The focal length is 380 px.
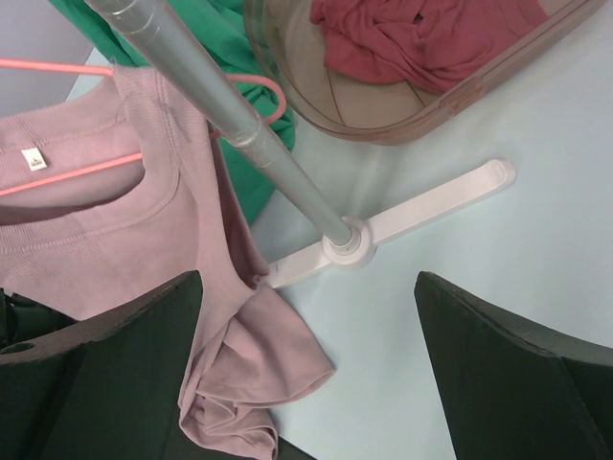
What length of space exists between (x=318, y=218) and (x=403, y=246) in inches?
5.43

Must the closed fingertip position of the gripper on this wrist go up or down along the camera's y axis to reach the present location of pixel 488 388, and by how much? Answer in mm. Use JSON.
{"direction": "down", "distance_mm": 20}

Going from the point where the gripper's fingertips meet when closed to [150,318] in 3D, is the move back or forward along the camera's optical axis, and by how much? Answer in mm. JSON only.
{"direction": "back", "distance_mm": 48}

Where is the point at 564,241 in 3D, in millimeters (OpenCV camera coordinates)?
(251, 10, 366)

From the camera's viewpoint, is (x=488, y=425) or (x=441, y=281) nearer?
(x=488, y=425)

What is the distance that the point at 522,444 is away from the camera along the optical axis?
0.251 ft

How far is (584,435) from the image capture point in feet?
0.200

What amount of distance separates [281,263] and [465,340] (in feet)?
1.143

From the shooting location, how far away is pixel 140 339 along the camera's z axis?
9.5cm

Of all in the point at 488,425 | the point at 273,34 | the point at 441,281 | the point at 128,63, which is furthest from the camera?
the point at 273,34

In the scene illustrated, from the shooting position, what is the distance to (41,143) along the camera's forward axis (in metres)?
0.249

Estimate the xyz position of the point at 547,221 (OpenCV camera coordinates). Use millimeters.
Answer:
(240, -11, 376)

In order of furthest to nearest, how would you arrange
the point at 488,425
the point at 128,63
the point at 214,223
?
the point at 128,63
the point at 214,223
the point at 488,425

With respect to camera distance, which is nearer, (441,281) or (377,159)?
(441,281)

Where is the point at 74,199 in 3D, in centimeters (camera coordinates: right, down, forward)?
(-17.8, -2.4, 27.9)

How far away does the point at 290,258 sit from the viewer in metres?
0.438

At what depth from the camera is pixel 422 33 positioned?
0.432 meters

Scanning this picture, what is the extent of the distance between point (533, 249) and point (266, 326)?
293 mm

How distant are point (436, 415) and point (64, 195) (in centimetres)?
38.0

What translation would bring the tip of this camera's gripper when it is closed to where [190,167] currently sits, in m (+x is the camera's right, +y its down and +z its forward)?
(-0.075, -0.058, 0.086)

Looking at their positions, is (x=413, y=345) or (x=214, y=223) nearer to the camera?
(x=214, y=223)

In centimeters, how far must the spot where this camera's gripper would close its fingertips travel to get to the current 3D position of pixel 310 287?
29.5

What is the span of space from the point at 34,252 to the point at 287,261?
0.242 m

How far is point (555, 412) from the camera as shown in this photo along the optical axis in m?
0.064

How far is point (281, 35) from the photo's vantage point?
499 millimetres

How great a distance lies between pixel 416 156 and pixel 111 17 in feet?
1.193

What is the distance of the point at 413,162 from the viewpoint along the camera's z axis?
43.9 cm
